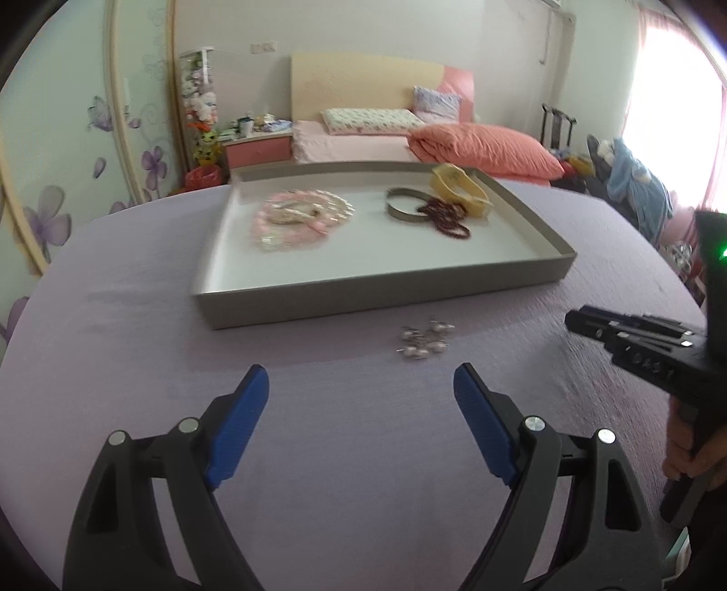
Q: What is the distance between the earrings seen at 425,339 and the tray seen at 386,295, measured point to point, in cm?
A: Roughly 4 cm.
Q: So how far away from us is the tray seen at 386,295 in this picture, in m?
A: 0.19 m or so.
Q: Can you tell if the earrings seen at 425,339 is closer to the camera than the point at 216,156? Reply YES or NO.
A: YES
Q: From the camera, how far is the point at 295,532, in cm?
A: Looks like 10 cm.
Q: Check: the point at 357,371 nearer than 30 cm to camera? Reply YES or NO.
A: YES
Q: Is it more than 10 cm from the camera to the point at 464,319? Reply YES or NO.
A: YES
